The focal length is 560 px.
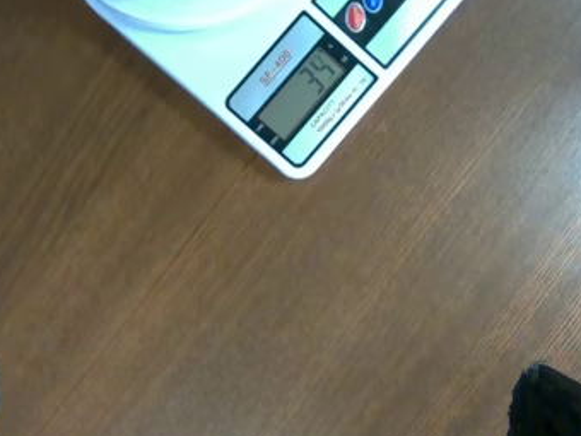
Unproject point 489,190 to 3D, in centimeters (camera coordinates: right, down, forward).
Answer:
(11.4, -1.6, 32.4)

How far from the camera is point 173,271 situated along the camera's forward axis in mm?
319

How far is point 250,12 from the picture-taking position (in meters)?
0.29

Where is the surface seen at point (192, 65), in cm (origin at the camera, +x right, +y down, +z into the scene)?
(-5.3, -8.2, 29.4)

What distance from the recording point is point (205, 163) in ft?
1.05

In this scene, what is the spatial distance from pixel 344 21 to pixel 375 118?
58 mm

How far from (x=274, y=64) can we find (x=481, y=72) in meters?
0.12

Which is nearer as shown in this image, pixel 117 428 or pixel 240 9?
pixel 240 9

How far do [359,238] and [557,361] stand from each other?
13.3cm

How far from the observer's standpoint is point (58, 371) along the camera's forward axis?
1.039 ft

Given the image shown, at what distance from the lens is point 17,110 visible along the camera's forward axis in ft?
1.03

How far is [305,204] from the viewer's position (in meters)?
0.32

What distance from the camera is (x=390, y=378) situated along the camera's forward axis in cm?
32.3

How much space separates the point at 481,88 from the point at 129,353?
0.25 meters

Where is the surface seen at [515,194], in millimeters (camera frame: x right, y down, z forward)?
(129, -14, 325)

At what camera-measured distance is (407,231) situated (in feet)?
1.06

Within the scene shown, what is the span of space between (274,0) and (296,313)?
0.572 feet

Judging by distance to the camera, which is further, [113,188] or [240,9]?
[113,188]

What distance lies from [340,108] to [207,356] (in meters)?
0.16

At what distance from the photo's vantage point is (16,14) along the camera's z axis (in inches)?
12.42
